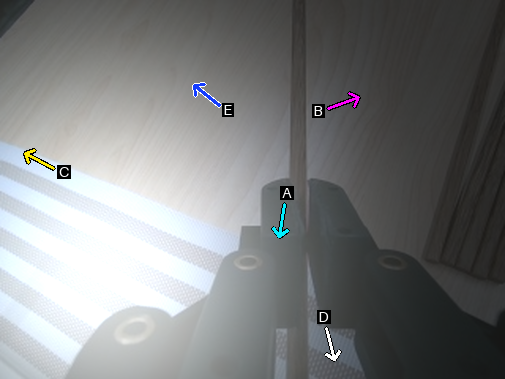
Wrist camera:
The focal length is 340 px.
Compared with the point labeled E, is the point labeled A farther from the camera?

No

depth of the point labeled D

Around 16.4 centimetres

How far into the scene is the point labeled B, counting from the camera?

Around 22.1 centimetres

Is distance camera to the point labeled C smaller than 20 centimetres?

No

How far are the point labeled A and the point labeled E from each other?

Around 21.4 centimetres

